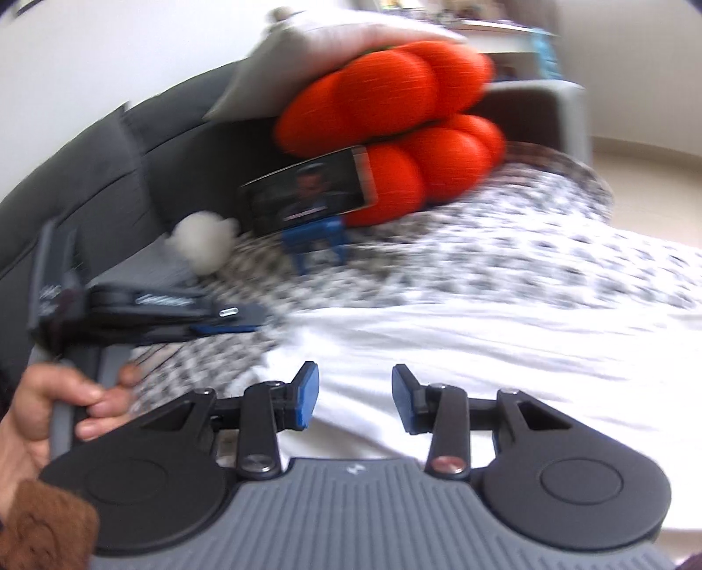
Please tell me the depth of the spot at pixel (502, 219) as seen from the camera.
Depth: 33.9 centimetres.

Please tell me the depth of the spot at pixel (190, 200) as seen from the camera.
Depth: 59.3 centimetres.

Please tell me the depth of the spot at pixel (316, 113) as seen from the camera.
Depth: 37.8 centimetres.

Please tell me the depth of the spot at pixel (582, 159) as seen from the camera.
Depth: 46.4 centimetres.

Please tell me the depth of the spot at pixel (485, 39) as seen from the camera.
Depth: 84.4 centimetres.

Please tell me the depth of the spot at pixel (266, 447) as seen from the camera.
Depth: 6.1 centimetres.

